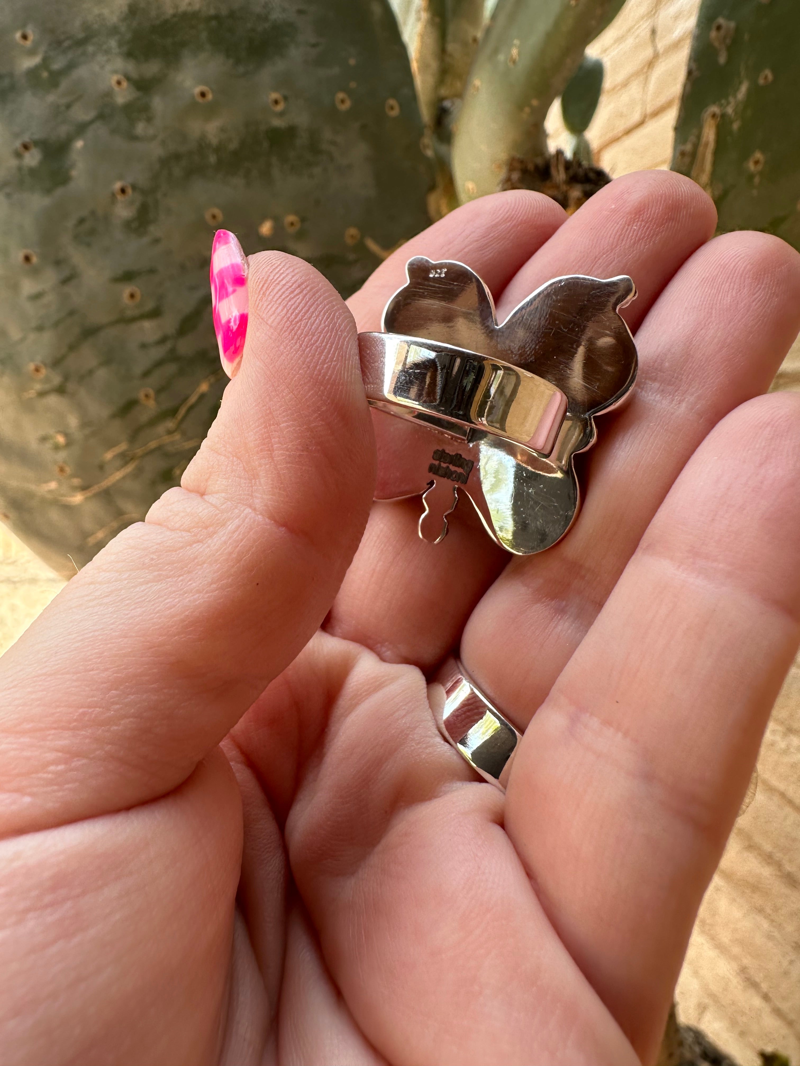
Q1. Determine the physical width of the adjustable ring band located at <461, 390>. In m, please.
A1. About 0.008 m, judging by the image.

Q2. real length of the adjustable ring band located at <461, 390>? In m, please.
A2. around 0.021 m

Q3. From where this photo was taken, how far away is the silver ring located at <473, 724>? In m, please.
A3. Somewhere near 0.112 m.

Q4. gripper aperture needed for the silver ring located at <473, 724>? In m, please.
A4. My estimate is 0.006 m.

